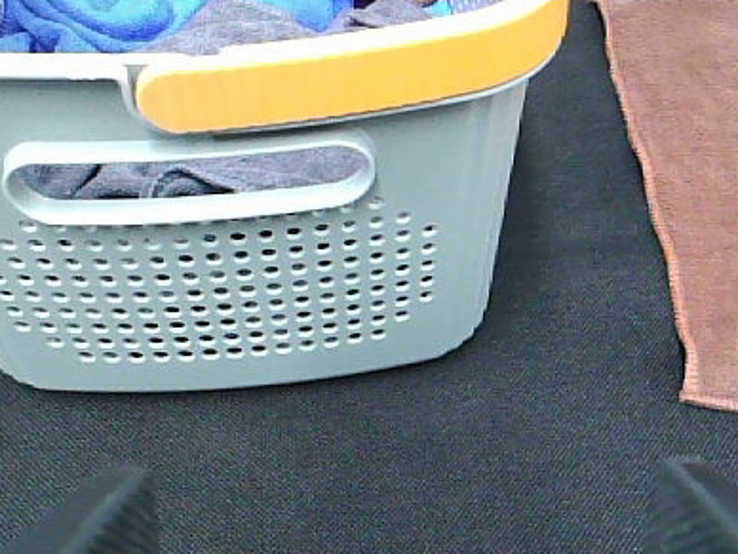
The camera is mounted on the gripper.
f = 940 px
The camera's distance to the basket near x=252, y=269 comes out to 347 millimeters.
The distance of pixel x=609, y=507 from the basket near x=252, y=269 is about 170 millimeters.
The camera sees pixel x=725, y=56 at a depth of 560 millimeters.
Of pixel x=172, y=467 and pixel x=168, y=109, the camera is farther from pixel x=172, y=467.
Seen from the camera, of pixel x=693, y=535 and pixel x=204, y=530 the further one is pixel x=204, y=530.
